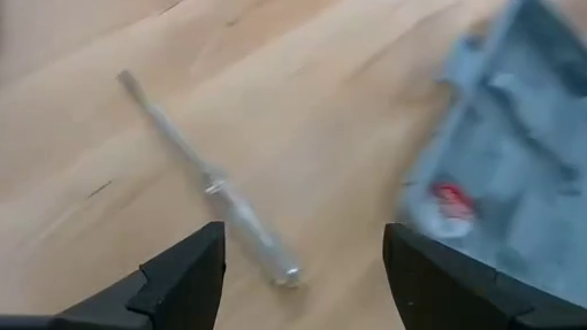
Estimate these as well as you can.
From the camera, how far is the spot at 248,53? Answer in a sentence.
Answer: Measured from the camera, the spot at 248,53 is 20 cm away.
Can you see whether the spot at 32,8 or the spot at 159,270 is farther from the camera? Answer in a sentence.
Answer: Of the spot at 32,8 and the spot at 159,270, the more distant from the viewpoint is the spot at 32,8.
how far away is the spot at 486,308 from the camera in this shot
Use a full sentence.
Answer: The distance between the camera and the spot at 486,308 comes out to 6 cm.
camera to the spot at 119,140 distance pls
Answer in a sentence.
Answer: The range from the camera to the spot at 119,140 is 17 cm.
